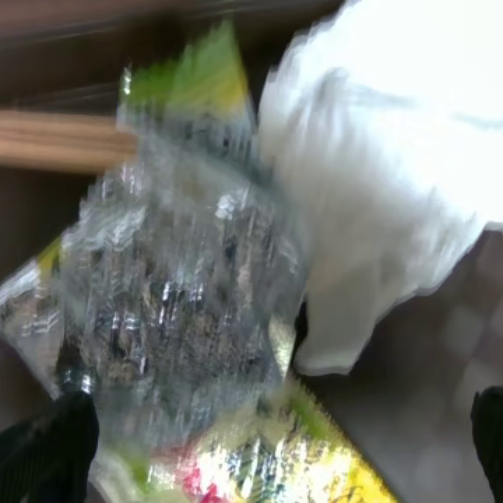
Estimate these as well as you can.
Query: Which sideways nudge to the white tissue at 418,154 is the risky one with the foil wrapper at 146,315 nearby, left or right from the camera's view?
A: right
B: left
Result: B: left
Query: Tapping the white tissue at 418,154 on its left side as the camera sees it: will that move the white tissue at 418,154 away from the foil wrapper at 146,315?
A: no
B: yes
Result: B: yes
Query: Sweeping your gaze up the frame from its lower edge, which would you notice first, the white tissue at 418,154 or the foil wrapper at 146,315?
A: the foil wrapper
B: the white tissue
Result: A: the foil wrapper
